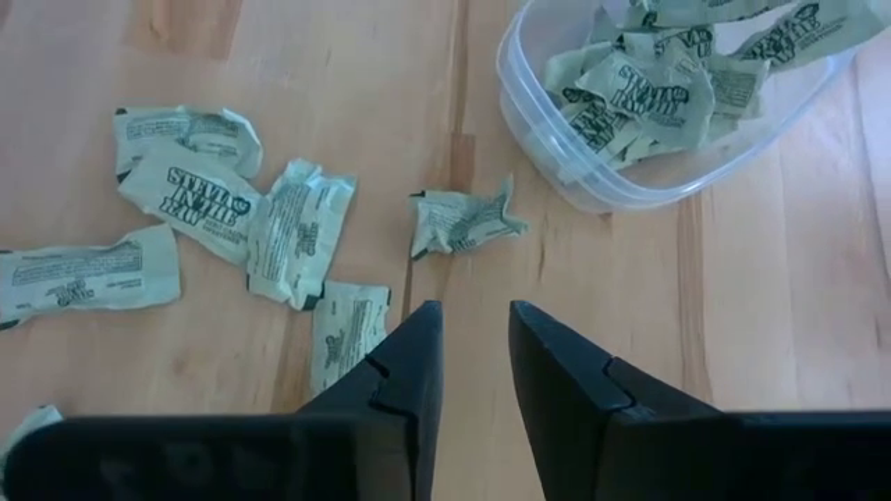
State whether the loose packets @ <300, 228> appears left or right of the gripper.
Easy: left.
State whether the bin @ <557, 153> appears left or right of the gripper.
Easy: right.
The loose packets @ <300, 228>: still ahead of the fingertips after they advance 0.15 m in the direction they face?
No
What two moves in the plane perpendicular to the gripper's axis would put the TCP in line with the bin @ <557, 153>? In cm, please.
Move the gripper 3 cm to the right and 3 cm up.
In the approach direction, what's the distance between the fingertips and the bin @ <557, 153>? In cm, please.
That'd be 7 cm.
